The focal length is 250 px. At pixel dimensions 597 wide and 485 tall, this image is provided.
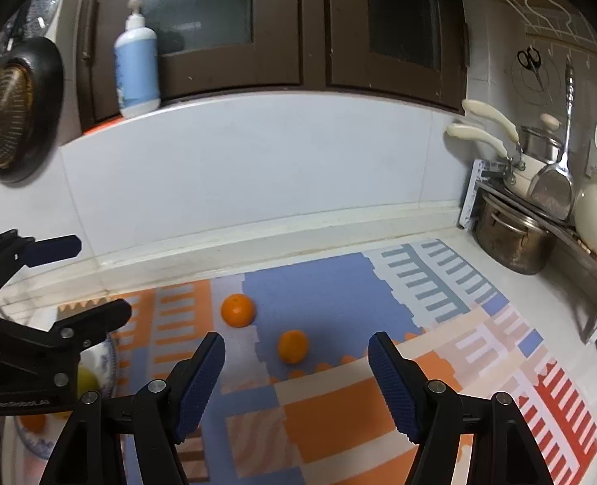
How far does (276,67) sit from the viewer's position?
32.5cm

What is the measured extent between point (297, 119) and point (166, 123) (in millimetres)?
172

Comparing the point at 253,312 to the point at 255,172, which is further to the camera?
the point at 255,172

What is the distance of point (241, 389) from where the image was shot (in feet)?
0.696

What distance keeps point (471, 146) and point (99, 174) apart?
0.667 metres

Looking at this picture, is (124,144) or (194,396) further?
(124,144)

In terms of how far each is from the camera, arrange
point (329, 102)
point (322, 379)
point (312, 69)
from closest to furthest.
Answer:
point (322, 379) → point (329, 102) → point (312, 69)

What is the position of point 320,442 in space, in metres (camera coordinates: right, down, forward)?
(0.020, 0.168, 0.165)

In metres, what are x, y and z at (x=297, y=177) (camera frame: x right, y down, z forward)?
(-0.001, -0.095, 0.361)

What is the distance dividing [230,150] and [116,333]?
0.289 metres

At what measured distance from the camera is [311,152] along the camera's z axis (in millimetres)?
347

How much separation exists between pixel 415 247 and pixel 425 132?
0.209 meters

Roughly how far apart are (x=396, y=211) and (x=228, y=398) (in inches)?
15.70

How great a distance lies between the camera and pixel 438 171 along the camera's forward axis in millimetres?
429

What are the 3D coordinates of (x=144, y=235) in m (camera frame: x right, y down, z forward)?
(-0.228, -0.015, 0.326)

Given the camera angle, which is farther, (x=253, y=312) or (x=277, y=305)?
(x=277, y=305)

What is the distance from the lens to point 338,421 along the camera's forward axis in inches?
7.17

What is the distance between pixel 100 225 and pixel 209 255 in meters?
0.181

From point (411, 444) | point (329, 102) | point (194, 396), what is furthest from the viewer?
point (329, 102)

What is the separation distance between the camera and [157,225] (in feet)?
1.072

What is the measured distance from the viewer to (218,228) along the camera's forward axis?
1.190ft

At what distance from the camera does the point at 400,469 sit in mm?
134

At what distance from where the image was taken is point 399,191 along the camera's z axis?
427 mm
